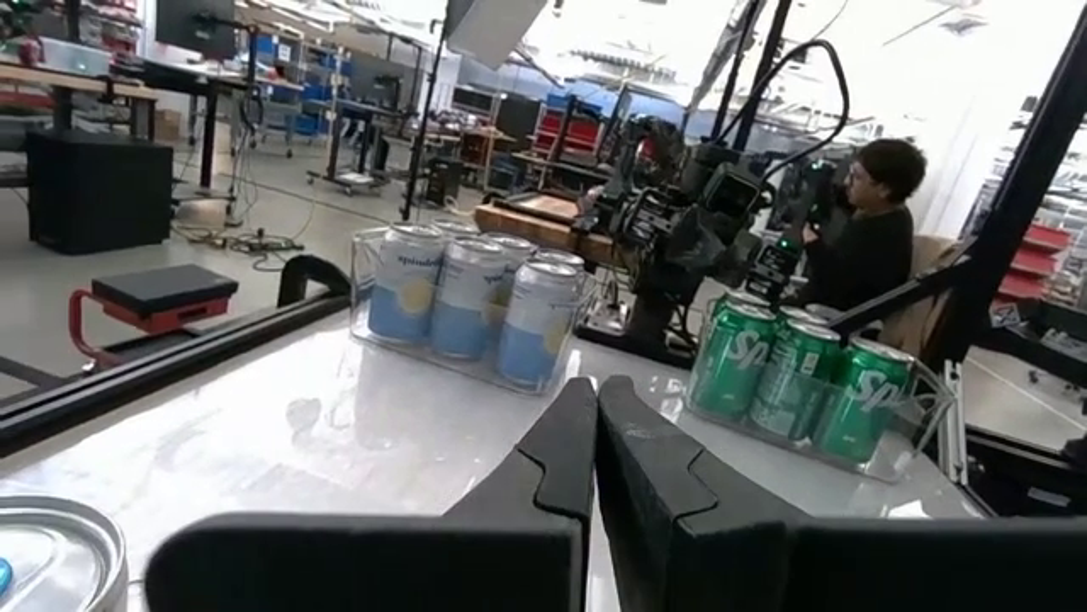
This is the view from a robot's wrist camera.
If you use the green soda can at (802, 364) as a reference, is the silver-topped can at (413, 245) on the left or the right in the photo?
left
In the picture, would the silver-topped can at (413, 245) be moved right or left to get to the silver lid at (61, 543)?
left
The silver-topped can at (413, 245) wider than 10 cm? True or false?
false
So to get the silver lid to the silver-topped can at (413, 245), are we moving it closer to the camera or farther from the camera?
farther
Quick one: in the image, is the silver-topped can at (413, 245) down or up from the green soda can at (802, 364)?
up
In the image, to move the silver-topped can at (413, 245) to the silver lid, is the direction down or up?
down
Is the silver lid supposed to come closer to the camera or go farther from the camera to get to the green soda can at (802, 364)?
farther
